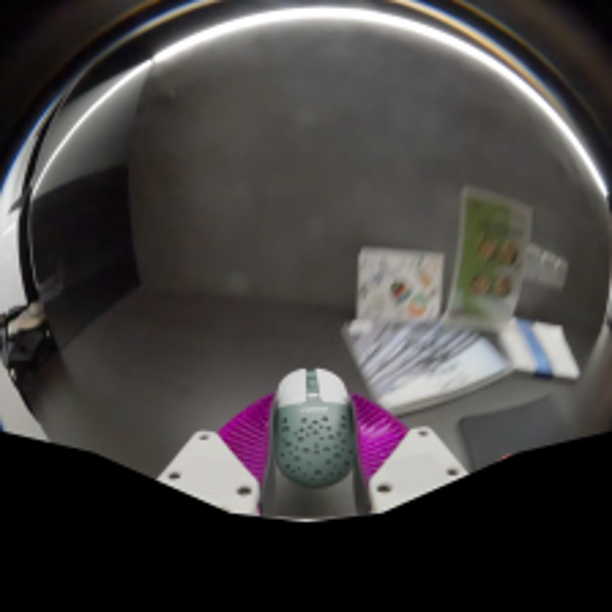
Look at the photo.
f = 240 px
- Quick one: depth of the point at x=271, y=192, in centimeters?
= 49.6
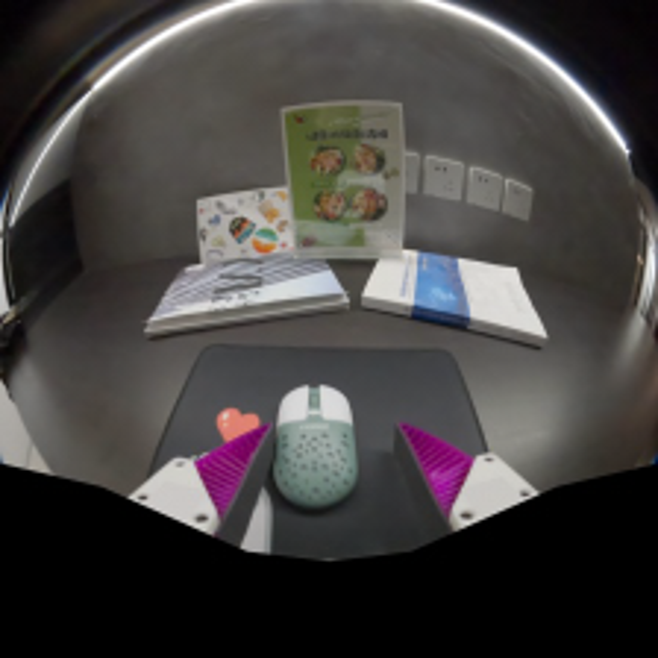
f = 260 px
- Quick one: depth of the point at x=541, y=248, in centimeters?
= 47.2
